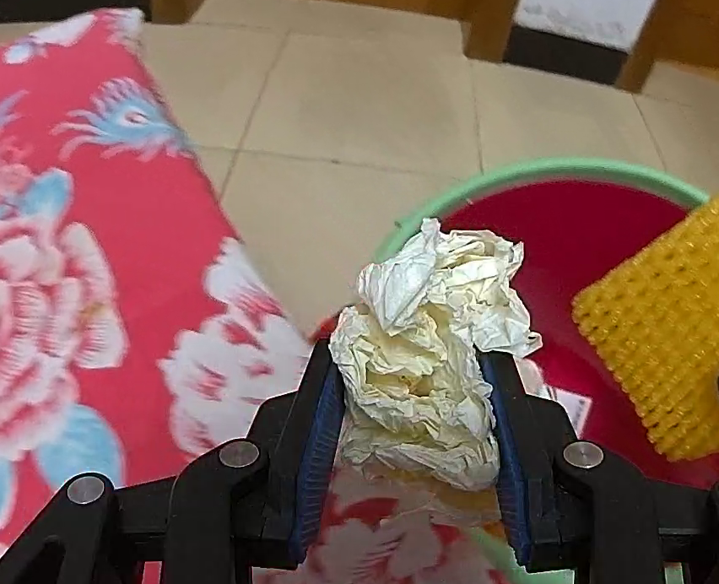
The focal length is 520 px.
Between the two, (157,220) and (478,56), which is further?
(478,56)

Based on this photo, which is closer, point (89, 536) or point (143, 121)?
point (89, 536)

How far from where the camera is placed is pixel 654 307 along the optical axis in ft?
0.496

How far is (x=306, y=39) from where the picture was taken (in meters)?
1.249

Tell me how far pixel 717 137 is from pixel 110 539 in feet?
5.443

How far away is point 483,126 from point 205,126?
62.4cm

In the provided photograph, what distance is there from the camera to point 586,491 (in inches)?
2.81

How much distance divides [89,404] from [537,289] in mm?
307

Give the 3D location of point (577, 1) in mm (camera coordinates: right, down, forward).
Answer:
(544, -728, 1085)

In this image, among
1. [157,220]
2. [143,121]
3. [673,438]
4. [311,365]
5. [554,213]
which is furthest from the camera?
[554,213]

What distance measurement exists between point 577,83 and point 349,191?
78.2 centimetres

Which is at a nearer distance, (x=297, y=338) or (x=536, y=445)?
(x=536, y=445)

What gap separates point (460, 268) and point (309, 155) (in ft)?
3.105

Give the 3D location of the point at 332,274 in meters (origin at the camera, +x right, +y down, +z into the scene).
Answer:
(-0.046, -0.029, 0.878)

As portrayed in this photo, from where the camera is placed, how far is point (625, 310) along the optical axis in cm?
16.1

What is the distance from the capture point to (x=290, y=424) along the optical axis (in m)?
0.091

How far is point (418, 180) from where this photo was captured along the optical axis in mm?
1011

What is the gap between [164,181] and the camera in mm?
228

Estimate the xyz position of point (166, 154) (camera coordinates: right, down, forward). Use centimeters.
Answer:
(-9.6, -6.4, 23.7)

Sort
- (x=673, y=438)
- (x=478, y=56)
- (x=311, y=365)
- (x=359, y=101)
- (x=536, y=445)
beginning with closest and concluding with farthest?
(x=536, y=445) < (x=311, y=365) < (x=673, y=438) < (x=359, y=101) < (x=478, y=56)

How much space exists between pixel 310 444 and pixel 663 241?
0.405 ft

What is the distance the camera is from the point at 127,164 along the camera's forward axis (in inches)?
9.13

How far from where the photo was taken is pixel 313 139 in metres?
1.047
